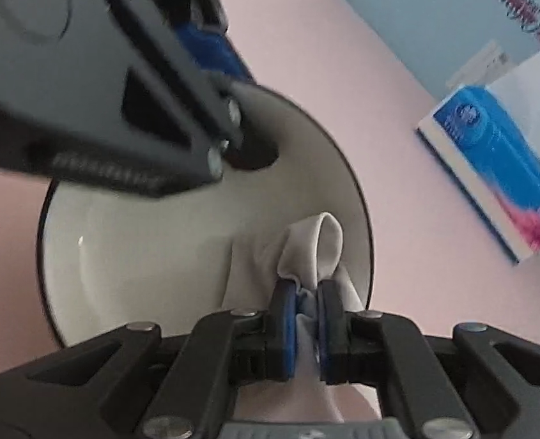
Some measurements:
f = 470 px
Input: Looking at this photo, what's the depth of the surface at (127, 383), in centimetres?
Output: 7.7cm
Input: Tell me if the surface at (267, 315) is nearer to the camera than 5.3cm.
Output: no
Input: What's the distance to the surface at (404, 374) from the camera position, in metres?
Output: 0.078m
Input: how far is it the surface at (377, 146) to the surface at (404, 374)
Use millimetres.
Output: 291mm
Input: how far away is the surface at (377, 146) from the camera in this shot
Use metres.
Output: 0.351m
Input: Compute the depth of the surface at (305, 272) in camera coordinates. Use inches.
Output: 5.5in
